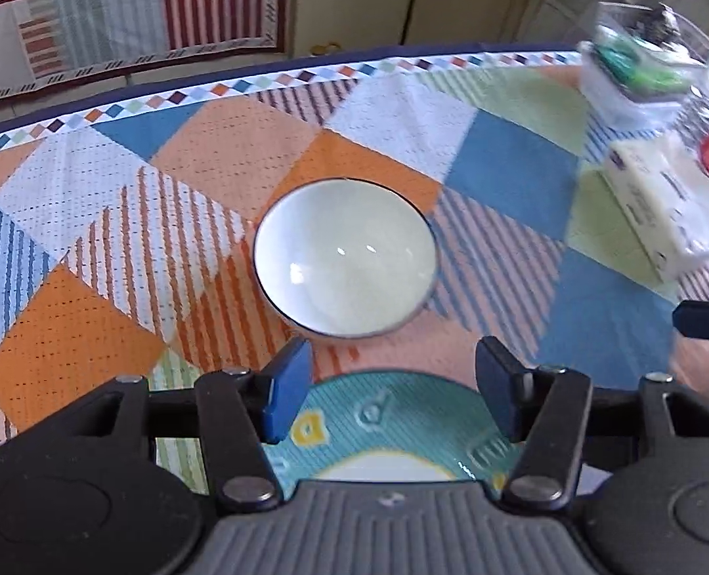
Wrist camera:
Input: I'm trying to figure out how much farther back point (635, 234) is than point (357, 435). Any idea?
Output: 130 millimetres.
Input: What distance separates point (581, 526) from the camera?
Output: 54 millimetres.
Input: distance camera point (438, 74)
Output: 502 millimetres.
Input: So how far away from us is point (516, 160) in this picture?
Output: 449 millimetres.
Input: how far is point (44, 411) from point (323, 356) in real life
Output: 213 millimetres.
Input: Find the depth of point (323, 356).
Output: 340 millimetres.
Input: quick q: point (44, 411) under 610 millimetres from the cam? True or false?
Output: True.
